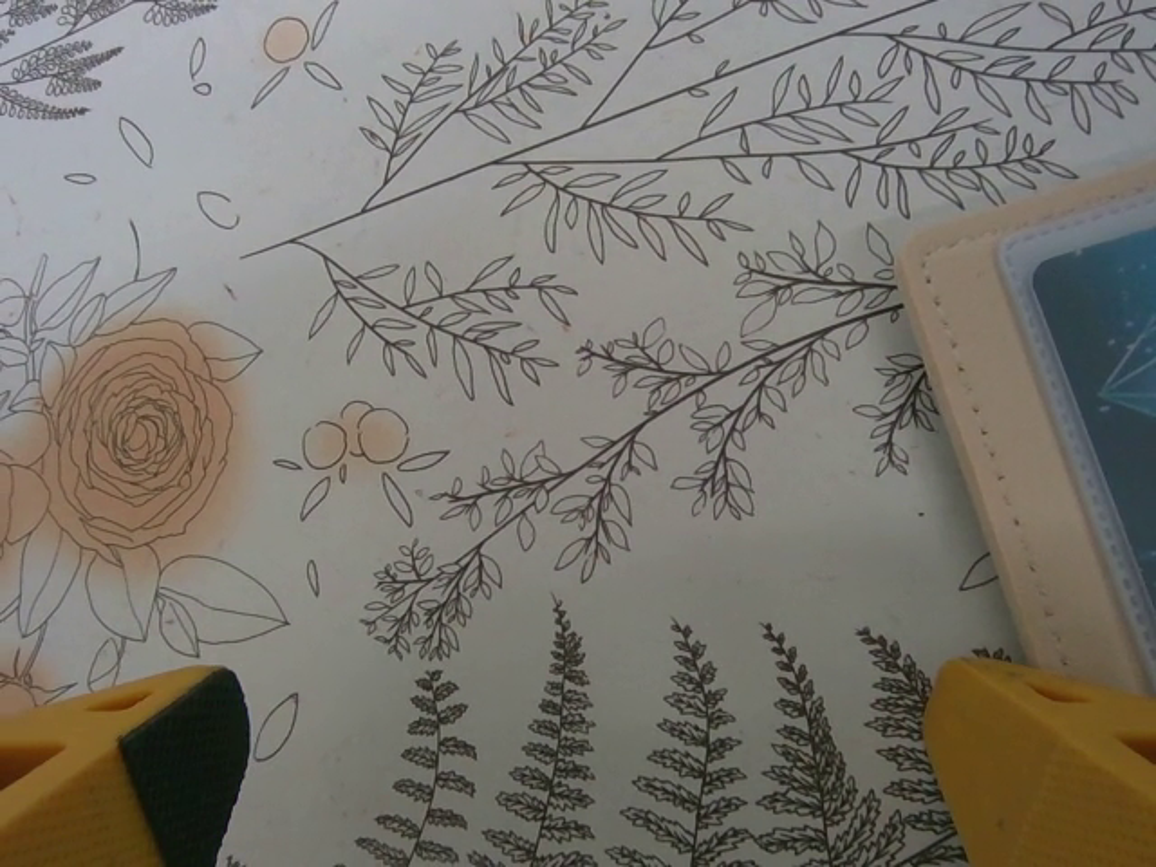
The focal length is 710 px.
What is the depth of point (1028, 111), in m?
0.102
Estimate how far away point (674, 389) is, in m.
0.108
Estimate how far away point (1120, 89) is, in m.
0.100
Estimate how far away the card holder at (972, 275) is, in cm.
9.4
